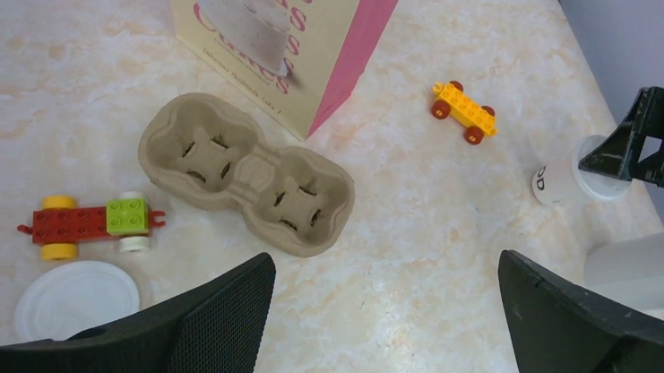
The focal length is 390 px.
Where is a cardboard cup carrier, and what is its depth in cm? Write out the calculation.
Pixel: (246, 187)
Endpoints: (150, 122), (344, 225)
Span in pixels = sqrt((344 - 150)^2 + (225 - 122)^2) = 220 px
Physical span: about 21.3 cm
Depth = focal length * physical span / span in pixels = 390 * 21.3 / 220 = 37.8 cm
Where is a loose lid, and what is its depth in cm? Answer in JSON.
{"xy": [72, 299], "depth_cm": 36.1}
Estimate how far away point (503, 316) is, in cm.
53.9
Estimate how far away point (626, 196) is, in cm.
69.2
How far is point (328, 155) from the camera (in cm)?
51.6
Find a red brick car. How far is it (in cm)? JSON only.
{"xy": [85, 226], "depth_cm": 37.5}
